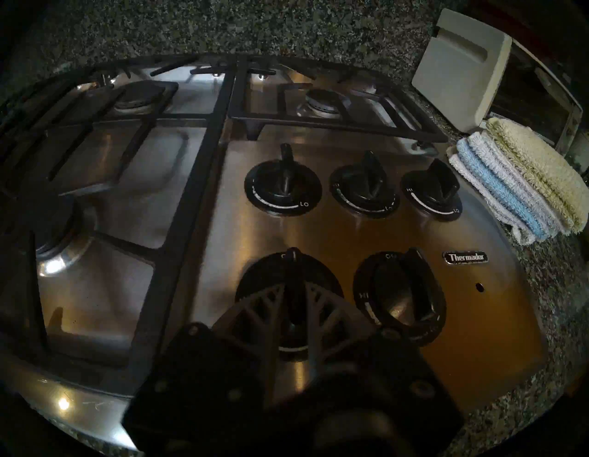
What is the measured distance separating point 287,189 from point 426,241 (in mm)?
124

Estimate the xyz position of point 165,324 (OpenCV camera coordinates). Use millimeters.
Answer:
(-61, 49, 103)

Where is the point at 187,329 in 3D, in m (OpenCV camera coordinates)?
(-0.039, 0.039, 0.080)

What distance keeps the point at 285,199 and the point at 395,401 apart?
14.9 centimetres

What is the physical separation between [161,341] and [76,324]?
0.10m

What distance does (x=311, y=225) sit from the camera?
0.18 metres

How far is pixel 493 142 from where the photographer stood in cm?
19.7

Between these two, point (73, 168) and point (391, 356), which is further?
point (73, 168)

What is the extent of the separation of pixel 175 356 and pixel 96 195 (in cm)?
21.2

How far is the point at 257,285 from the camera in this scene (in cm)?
13.5

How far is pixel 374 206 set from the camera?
0.19 m

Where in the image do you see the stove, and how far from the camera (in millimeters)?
(349, 243), 170 millimeters

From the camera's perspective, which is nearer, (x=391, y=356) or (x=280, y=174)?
(x=391, y=356)

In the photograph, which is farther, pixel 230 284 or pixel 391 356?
pixel 230 284

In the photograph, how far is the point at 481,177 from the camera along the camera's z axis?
8.78 inches

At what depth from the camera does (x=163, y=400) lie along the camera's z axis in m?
0.05

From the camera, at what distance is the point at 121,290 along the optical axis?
5.82 inches

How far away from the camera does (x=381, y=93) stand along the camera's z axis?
0.36 m
